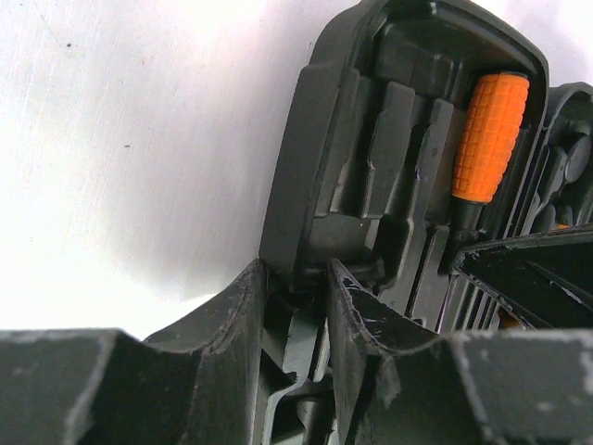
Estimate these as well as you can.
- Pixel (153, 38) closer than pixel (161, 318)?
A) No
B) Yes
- B
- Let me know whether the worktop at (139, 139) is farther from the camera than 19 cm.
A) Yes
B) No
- B
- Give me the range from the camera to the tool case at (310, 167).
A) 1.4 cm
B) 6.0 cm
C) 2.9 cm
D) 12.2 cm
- D
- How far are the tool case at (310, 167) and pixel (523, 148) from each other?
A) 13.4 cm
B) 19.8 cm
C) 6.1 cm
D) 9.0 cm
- A
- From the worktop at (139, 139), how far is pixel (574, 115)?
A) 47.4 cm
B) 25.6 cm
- B
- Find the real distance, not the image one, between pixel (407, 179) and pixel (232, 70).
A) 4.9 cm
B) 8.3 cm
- B
